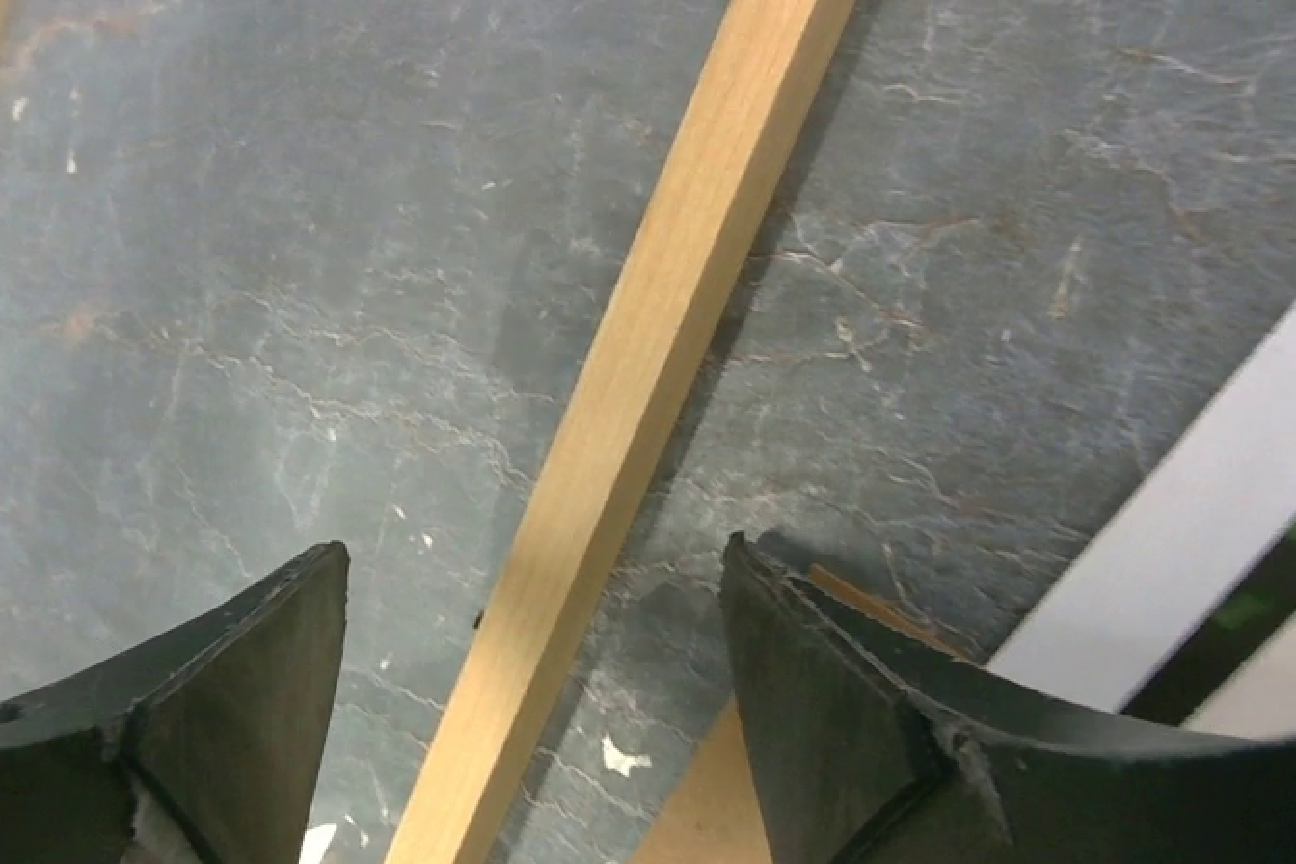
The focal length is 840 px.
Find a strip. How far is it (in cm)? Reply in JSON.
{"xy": [718, 162], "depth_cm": 14.4}
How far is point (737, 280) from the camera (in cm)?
15.5
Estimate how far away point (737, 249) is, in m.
0.151
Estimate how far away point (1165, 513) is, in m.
0.119
